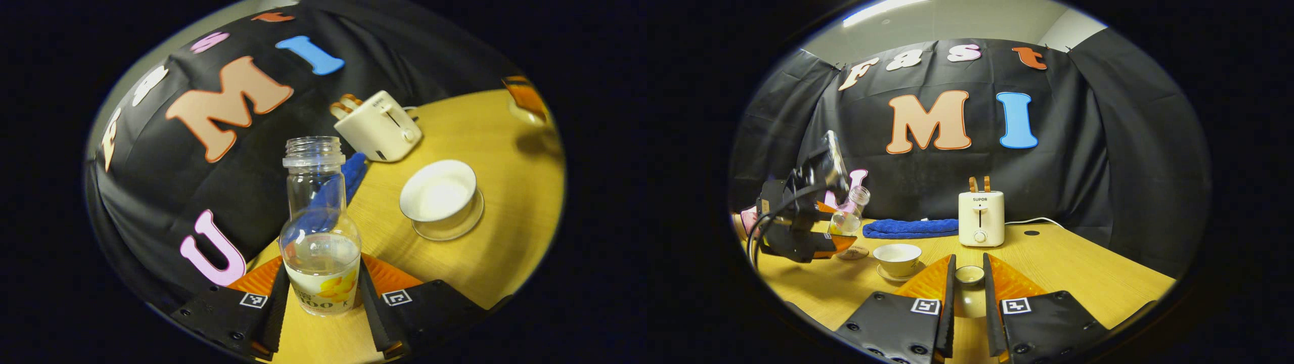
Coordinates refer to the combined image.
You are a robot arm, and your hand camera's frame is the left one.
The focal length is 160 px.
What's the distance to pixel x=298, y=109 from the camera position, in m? approx. 0.447 meters
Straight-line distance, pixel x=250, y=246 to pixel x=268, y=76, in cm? approx. 63.4 centimeters
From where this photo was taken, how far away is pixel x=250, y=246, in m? approx. 0.464 meters
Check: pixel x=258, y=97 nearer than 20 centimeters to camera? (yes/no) no
